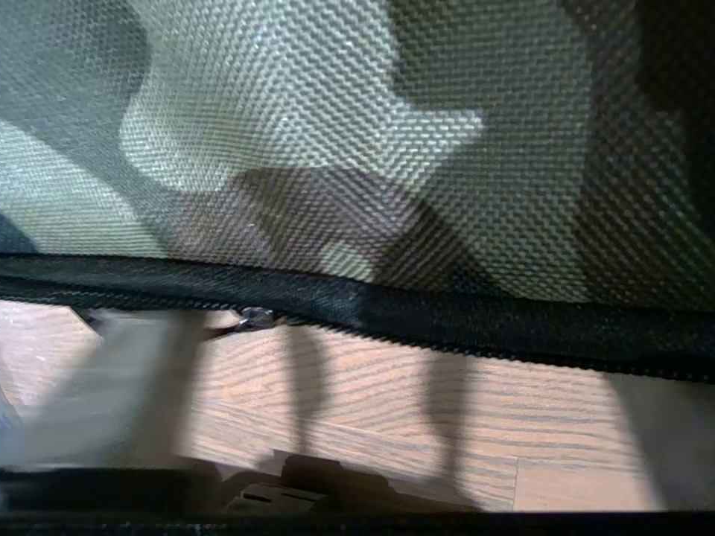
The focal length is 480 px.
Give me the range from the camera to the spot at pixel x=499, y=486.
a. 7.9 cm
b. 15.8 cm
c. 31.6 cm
c

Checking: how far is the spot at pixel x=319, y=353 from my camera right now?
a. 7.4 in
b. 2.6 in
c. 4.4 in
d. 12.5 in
d

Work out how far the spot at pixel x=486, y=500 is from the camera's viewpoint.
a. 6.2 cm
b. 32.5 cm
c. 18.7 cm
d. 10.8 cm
b

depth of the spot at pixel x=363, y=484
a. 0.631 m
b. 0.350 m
b

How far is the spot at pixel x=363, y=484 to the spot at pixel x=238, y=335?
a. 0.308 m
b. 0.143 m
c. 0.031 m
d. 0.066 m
b

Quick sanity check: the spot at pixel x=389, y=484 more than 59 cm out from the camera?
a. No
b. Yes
a

